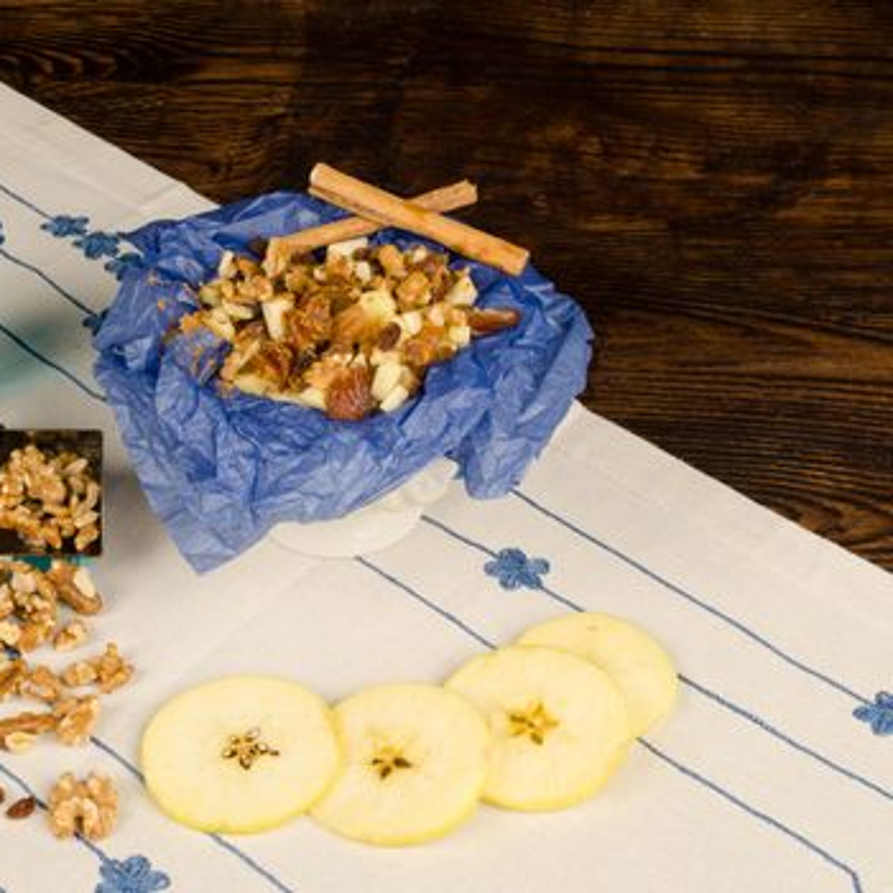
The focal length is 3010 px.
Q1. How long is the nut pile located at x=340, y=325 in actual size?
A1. ~131 millimeters

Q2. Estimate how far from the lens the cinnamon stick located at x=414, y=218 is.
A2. ~1197 millimeters

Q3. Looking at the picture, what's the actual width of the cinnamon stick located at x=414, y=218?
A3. ~10 millimeters

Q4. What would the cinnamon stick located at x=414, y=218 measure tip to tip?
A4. ~92 millimeters

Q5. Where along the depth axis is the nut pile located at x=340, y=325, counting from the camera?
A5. ~1164 millimeters

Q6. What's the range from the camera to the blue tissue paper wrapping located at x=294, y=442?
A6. ~1135 millimeters

